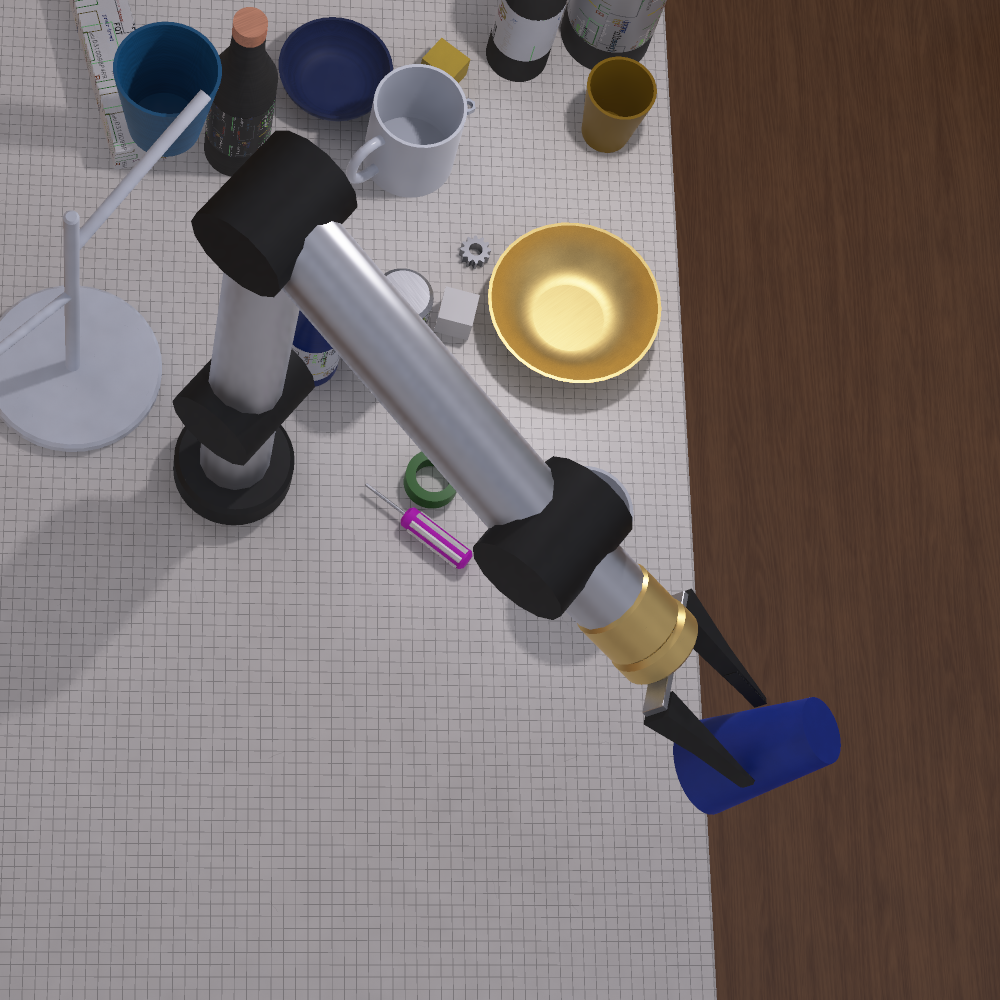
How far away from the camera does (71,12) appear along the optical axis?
2.495 meters

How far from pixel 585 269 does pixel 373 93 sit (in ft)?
0.862

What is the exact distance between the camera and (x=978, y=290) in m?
3.249

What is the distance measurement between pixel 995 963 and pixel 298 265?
1473 millimetres

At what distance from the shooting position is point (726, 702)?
3016 mm

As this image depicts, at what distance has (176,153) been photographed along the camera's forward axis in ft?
7.347

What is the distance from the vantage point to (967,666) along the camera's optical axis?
3075 mm

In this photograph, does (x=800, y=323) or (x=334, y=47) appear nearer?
(x=334, y=47)

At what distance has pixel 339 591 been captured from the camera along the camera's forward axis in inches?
91.99

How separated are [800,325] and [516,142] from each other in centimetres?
77.4

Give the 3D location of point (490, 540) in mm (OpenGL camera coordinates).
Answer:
(-7, -29, -1885)

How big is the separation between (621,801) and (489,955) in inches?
7.10

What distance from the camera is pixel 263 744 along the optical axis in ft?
7.476

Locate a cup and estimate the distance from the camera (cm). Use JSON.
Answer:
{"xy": [616, 102], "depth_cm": 252.5}

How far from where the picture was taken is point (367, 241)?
245.8 cm

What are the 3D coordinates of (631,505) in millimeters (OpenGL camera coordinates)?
(115, -5, -2304)

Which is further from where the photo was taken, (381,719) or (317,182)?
(381,719)

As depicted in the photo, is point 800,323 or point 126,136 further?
point 800,323
